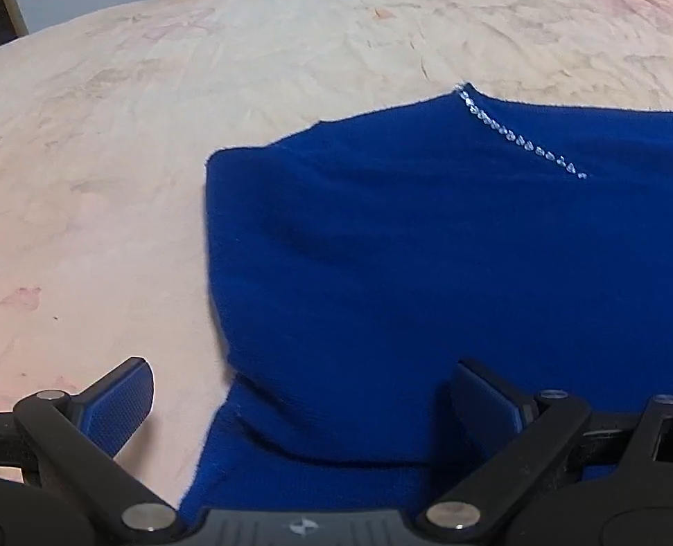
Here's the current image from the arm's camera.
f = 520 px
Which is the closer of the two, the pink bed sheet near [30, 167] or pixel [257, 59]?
the pink bed sheet near [30, 167]
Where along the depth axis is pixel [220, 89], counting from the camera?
34.5 centimeters
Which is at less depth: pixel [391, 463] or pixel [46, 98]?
pixel [391, 463]
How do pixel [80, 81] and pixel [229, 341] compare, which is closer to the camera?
pixel [229, 341]
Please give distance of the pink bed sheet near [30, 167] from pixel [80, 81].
13.7 centimeters
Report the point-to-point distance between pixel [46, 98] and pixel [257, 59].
19.5 centimeters
